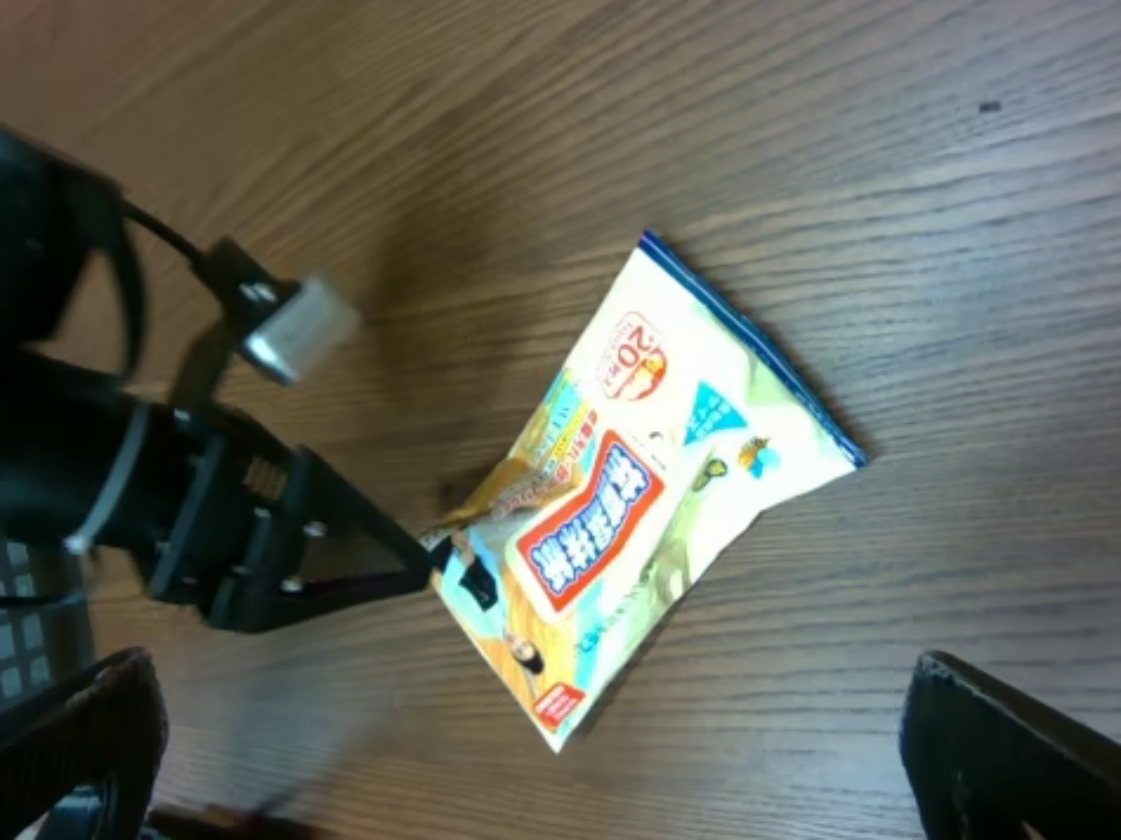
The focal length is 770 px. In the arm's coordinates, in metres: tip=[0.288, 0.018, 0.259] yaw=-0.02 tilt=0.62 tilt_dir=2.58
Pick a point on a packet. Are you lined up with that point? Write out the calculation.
Packet: at (643, 501)
Spot straight below the gripper: (861, 428)
Offset right in the image ≈ -0.087 m
Offset up in the image ≈ -0.038 m
Image right, in the arm's axes = (cos(yaw), sin(yaw)) = (cos(-0.02), sin(-0.02)) = (1.000, -0.020)
Image up, in the arm's axes = (-sin(yaw), cos(yaw)) = (0.020, 1.000)
Move = offset right × image right + offset up × image up = -0.087 × (1.000, -0.020) + (-0.038) × (0.020, 1.000) = (-0.088, -0.036) m
Goal = tip + move = (0.288, 0.018) + (-0.088, -0.036) = (0.200, -0.018) m
Distance to move = √((-0.088)² + (-0.036)²) = 0.095 m
Lined up (within 0.02 m)? 0.095 ≥ 0.02, so no
